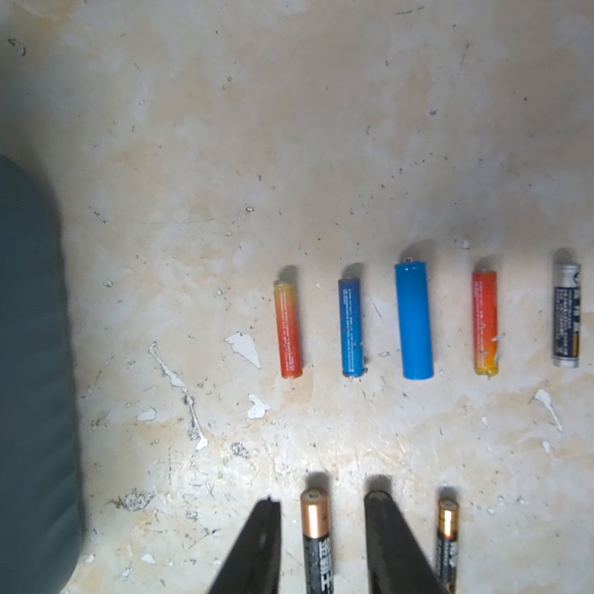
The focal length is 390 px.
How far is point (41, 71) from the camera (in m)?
0.19
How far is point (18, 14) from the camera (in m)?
0.19
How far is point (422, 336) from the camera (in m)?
0.17
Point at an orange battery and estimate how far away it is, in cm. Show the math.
Pixel: (285, 290)
Opposite edges: (284, 282), (292, 378)
Size in the image = sqrt((292 - 284)^2 + (378 - 282)^2) = 96 px
Actual size: about 4.2 cm
Distance = focal length * actual size / size in the image = 390 * 4.2 / 96 = 17.1 cm
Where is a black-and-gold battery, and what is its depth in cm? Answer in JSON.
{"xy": [316, 502], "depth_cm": 18.7}
